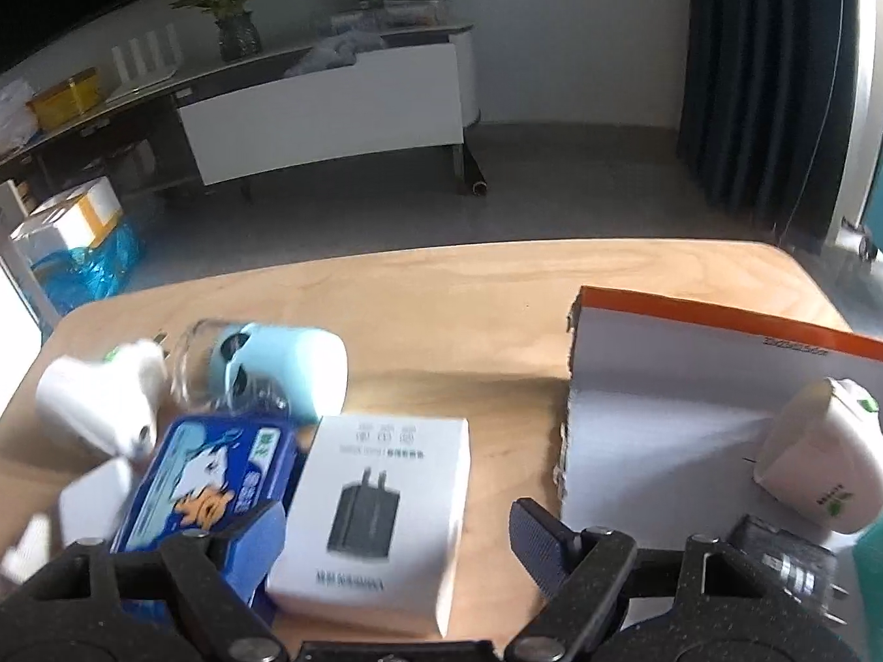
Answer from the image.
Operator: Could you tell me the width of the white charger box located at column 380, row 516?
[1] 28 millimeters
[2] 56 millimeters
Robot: 2
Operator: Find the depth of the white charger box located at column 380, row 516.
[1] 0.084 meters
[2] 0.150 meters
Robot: 2
